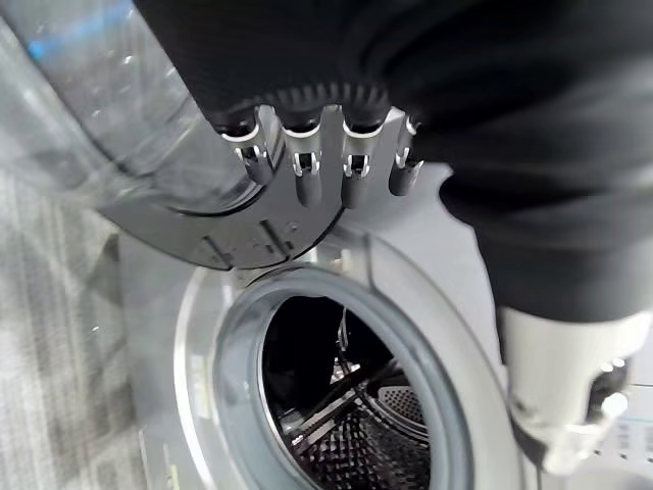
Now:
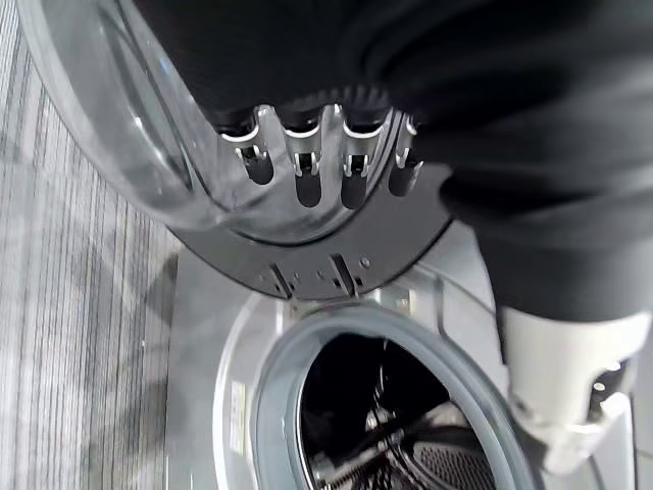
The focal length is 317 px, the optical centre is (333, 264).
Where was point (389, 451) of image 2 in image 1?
[356, 398]
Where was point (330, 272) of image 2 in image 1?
[261, 239]
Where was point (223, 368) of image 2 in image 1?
[180, 342]
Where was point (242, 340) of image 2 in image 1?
[194, 314]
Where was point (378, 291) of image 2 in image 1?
[312, 253]
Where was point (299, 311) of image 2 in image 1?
[244, 281]
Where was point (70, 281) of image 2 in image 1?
[2, 273]
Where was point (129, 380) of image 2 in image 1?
[87, 365]
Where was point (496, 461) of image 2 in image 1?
[425, 395]
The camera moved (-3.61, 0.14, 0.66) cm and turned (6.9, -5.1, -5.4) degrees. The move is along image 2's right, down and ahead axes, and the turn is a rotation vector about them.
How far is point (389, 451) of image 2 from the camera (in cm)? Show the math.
Match in image 1: (356, 398)
Lens distortion: small
With the camera's turn undone = (356, 398) rotated by (-6.9, 5.1, 5.4) degrees = (371, 450)
Shift in x = 371 - 389 = -18 px
Pixels from centre = 371 - 333 = 38 px
Depth = (focal length * move right - pixels from centre * move ahead) / shift = (317 * (-3.61) - 38 * 0.66) / (-18) = (-1144.37 - 25.08) / (-18) = -1169.45 / (-18) = 65.0 cm
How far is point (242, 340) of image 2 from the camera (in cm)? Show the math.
Match in image 1: (194, 314)
Lens distortion: small
With the camera's turn undone = (194, 314) rotated by (-6.9, 5.1, 5.4) degrees = (218, 340)
Shift in x = 218 - 242 = -24 px
Pixels from centre = 218 - 333 = -115 px
Depth = (focal length * move right - pixels from centre * move ahead) / shift = (317 * (-3.61) - (-115) * 0.66) / (-24) = (-1144.37 - (-75.9)) / (-24) = -1068.47 / (-24) = 44.5 cm
